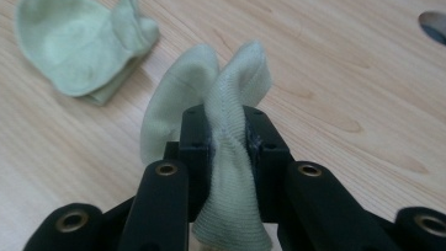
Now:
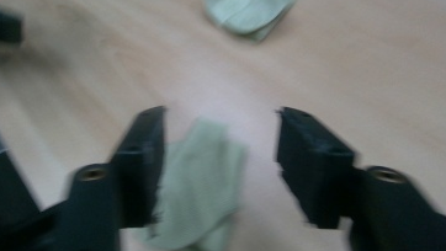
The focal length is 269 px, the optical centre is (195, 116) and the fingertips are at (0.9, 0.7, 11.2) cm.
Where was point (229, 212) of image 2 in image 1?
out of view
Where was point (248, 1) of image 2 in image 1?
[97, 31]
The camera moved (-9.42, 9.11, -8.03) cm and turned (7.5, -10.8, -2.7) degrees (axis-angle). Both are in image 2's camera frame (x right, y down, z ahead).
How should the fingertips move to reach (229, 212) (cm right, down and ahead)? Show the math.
In image 1: out of view, so can't triangulate
Estimated depth: about 17.9 cm
Right of the camera = (x - centre x) * depth / focal length = (229 - 195) * 17.9 / 269 = 2.3 cm
Down from the camera = (y - centre y) * depth / focal length = (212 - 116) * 17.9 / 269 = 6.4 cm
Offset = (right, down, depth) - fingertips = (2.3, 6.4, 17.9) - (0.9, 0.7, 11.2) = (1.4, 5.7, 6.7) cm
Is that point where the fingertips would close? no
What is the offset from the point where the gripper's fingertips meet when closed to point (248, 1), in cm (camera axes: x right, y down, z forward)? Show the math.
In image 1: (97, 31)
Lens distortion: small
With the camera's turn undone = (97, 31) rotated by (-7.5, 10.8, 2.7) degrees = (156, 68)
Shift in x = 156 - 248 = -92 px
Pixels from centre = 156 - 195 = -39 px
Depth = (focal length * move right - pixels from centre * move ahead) / shift = (269 * (-9.42) - (-39) * (-8.03)) / (-92) = (-2533.98 - 313.17) / (-92) = -2847.15 / (-92) = 30.9 cm
Right of the camera = (x - centre x) * depth / focal length = (248 - 195) * 30.9 / 269 = 6.1 cm
Down from the camera = (y - centre y) * depth / focal length = (1 - 116) * 30.9 / 269 = -13.2 cm
Offset = (right, down, depth) - fingertips = (6.1, -13.2, 30.9) - (0.9, 0.7, 11.2) = (5.2, -13.9, 19.7) cm
Is that point where the fingertips would close? no
